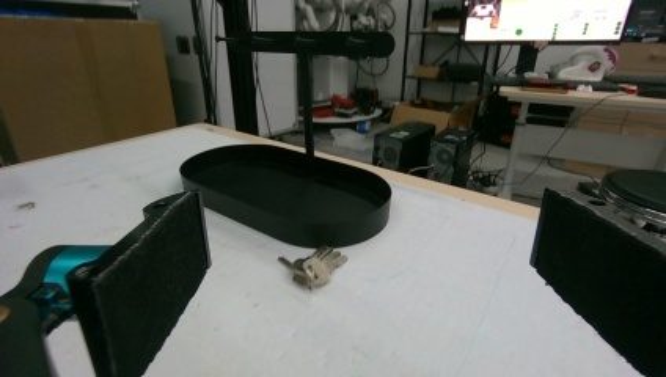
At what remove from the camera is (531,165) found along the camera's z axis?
240.1 cm

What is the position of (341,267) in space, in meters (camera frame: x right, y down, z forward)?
(0.008, 0.072, 0.311)

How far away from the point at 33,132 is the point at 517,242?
6.643 ft

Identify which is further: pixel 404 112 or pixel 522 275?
pixel 404 112

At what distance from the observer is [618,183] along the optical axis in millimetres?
989

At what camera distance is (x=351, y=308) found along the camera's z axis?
0.866 feet

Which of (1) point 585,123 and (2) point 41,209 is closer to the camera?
(2) point 41,209

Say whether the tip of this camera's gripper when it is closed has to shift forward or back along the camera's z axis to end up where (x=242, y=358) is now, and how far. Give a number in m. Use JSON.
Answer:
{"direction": "forward", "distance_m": 0.110}

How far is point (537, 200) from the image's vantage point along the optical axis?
6.343ft

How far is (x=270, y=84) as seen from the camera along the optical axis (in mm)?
2468

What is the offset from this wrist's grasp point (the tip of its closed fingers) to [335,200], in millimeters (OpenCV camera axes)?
(-5, 9, 313)

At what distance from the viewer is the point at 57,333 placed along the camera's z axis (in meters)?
0.240

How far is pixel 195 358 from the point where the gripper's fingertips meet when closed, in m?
0.182

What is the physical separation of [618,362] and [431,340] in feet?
0.385

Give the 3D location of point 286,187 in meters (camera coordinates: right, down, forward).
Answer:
(-0.062, -0.001, 0.460)

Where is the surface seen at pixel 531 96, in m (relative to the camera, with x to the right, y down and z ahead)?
(0.737, -0.339, 1.256)

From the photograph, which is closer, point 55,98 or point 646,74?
point 646,74

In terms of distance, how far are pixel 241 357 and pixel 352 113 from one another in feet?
10.158

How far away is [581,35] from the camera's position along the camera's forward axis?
1.385 meters

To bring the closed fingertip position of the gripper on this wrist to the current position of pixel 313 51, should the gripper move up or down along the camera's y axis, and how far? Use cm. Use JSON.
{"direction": "up", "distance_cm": 16.2}

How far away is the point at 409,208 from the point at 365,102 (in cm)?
310.7

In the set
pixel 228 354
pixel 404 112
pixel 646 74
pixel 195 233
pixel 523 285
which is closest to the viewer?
pixel 195 233

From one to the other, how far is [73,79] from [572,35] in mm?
2242

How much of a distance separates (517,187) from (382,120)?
5.198 ft

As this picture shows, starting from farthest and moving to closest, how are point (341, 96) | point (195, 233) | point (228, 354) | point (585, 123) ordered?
1. point (341, 96)
2. point (585, 123)
3. point (228, 354)
4. point (195, 233)

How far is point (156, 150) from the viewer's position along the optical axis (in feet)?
2.012

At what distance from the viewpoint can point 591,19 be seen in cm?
135.0
